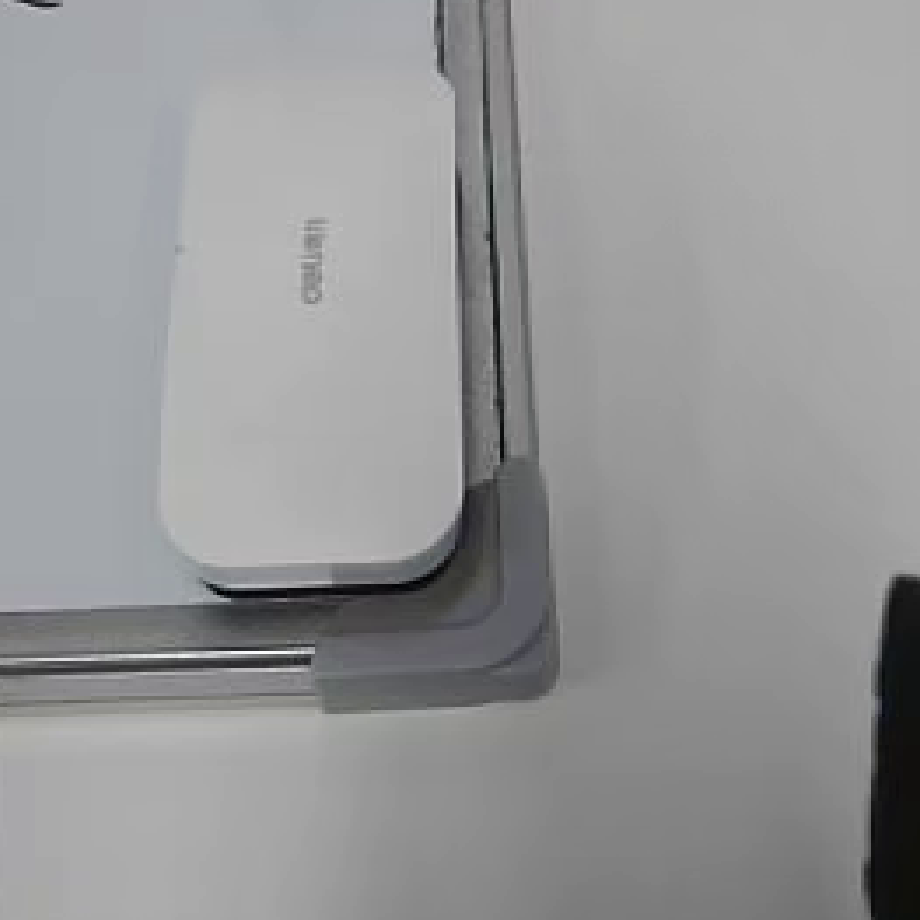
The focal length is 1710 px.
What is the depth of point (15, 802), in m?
0.343
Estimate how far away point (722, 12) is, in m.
0.452
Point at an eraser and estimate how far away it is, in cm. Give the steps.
Location: (316, 327)
Endpoints: (169, 330), (460, 330)
Span in the image = 460 - 169 = 291 px
True span ≈ 6.0 cm
Distance from the camera = focal length * true span / span in the image = 1710 * 6.0 / 291 = 35.3 cm
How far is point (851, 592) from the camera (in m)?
0.359
